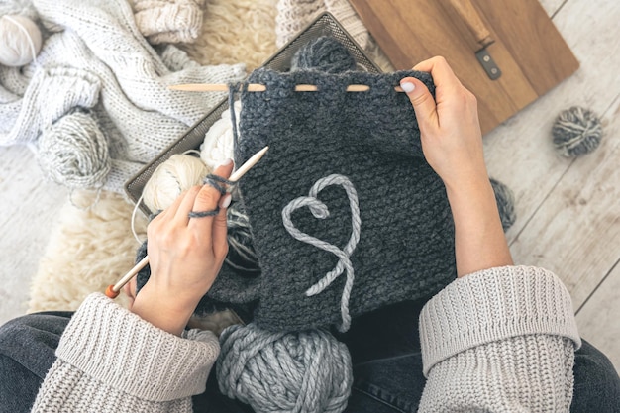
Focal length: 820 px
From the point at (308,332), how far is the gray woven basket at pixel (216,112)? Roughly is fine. 33 centimetres
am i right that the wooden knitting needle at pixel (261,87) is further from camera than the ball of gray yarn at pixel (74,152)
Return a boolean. False
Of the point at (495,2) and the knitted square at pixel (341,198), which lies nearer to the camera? The knitted square at pixel (341,198)
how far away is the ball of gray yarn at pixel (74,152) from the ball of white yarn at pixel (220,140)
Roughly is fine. 21 centimetres
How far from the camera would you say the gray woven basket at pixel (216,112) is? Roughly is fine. 115 centimetres
